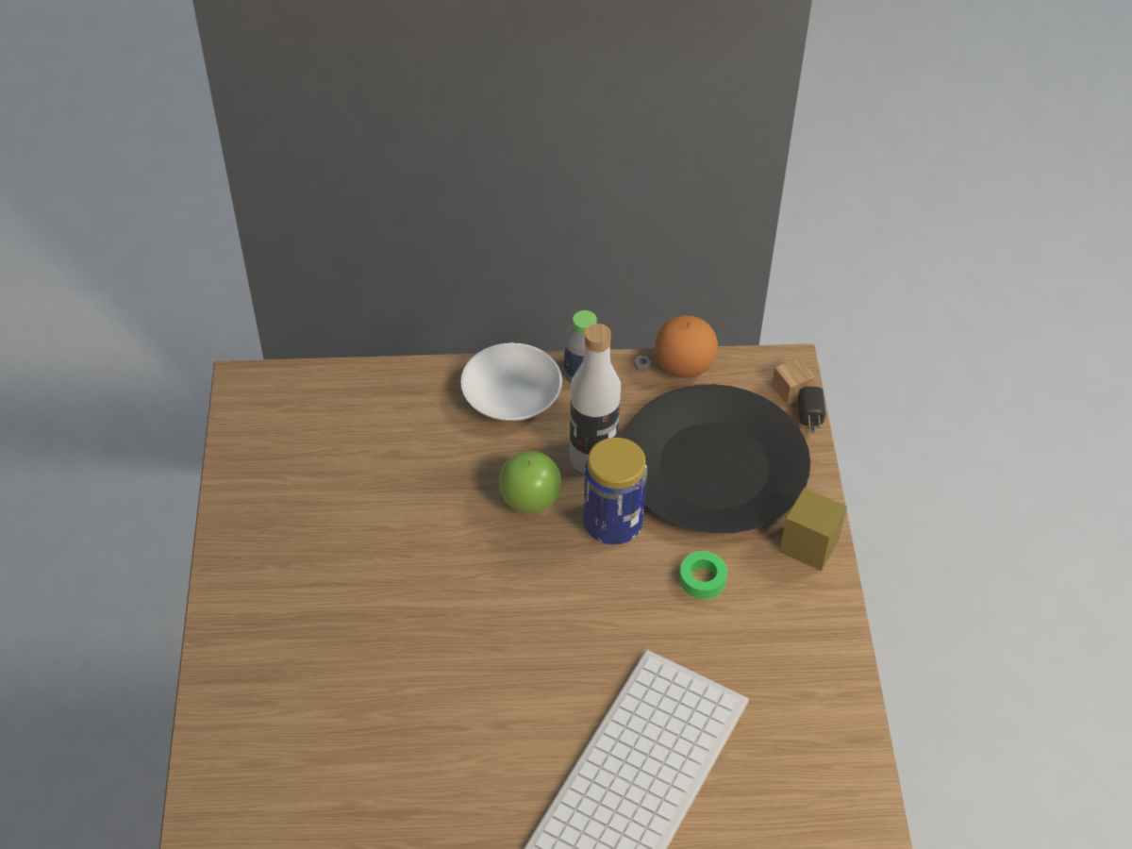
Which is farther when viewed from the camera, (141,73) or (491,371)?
(141,73)

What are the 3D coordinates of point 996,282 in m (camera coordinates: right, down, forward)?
(0.860, -0.283, 3.286)

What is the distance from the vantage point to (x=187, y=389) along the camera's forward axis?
10.125 ft

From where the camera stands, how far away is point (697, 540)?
2002 mm

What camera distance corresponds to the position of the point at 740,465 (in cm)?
207.0

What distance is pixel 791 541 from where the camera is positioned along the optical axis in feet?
6.442

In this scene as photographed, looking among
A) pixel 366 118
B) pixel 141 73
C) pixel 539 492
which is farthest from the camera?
pixel 141 73

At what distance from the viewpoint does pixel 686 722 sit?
1828 millimetres

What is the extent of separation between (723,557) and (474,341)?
84.3 cm

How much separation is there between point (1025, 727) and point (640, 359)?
0.987 metres

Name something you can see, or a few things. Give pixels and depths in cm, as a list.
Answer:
- plate (720, 457): 207.7 cm

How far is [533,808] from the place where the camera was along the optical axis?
177.6cm

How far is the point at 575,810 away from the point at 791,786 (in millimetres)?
239

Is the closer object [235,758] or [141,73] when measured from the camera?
[235,758]

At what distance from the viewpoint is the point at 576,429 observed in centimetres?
200.7

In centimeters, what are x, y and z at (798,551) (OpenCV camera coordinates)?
(27.8, 15.2, 197.0)

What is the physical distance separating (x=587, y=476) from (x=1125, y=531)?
1380mm

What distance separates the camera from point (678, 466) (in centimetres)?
206.7
